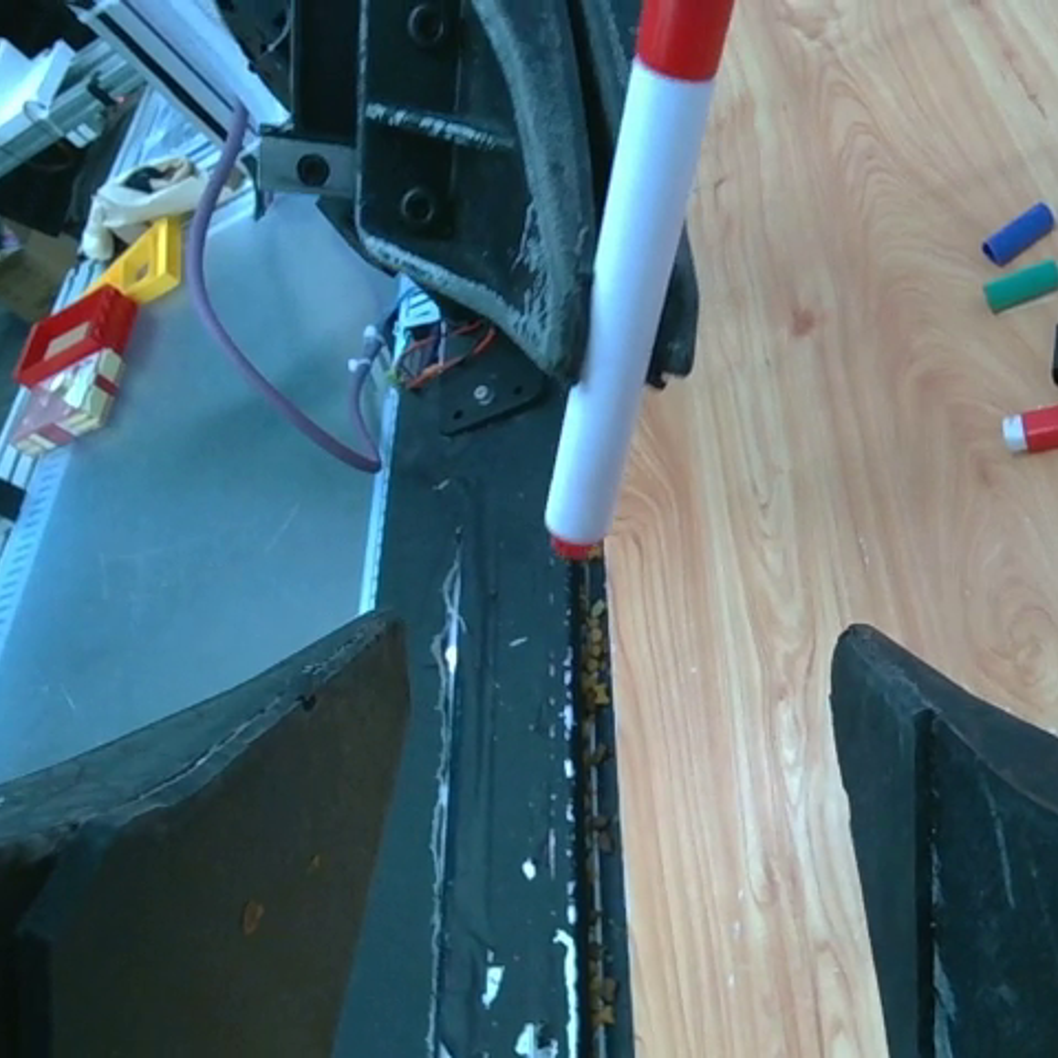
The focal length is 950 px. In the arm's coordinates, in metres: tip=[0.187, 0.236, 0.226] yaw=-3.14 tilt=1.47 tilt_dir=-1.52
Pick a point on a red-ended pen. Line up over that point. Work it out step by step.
Red-ended pen: at (605, 424)
Where the gripper would land: (915, 899)
Offset right in the image ≈ 0.016 m, after correcting for the viewing angle (in raw pixels, the point is left of the landing spot)
Offset up in the image ≈ 0.011 m
Image right, in the arm's axes = (cos(yaw), sin(yaw)) = (cos(-3.14), sin(-3.14)) = (-1.000, -0.002)
Image up, in the arm's axes = (-sin(yaw), cos(yaw)) = (0.002, -1.000)
Move = offset right * image right + offset up * image up = 0.016 * (-1.000, -0.002) + 0.011 * (0.002, -1.000) = (-0.016, -0.011) m
New position = tip + move = (0.187, 0.236) + (-0.016, -0.011) = (0.171, 0.225) m
Length of the move = sqrt((-0.016)^2 + (-0.011)^2) = 0.019 m
Already lined up (within 0.02 m)? 0.019 < 0.02, so yes
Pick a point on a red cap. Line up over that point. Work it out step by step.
Red cap: at (682, 60)
Where the gripper would land: (915, 899)
Offset right in the image ≈ 0.042 m, after correcting for the viewing angle (in raw pixels, the point is left of the landing spot)
Offset up in the image ≈ 0.026 m
Image right, in the arm's axes = (cos(yaw), sin(yaw)) = (cos(-3.14), sin(-3.14)) = (-1.000, -0.002)
Image up, in the arm's axes = (-sin(yaw), cos(yaw)) = (0.002, -1.000)
Move = offset right * image right + offset up * image up = 0.042 * (-1.000, -0.002) + 0.026 * (0.002, -1.000) = (-0.042, -0.026) m
New position = tip + move = (0.187, 0.236) + (-0.042, -0.026) = (0.145, 0.210) m
Length of the move = sqrt((-0.042)^2 + (-0.026)^2) = 0.049 m
Already lined up (within 0.02 m)? 0.049 >= 0.02, so no
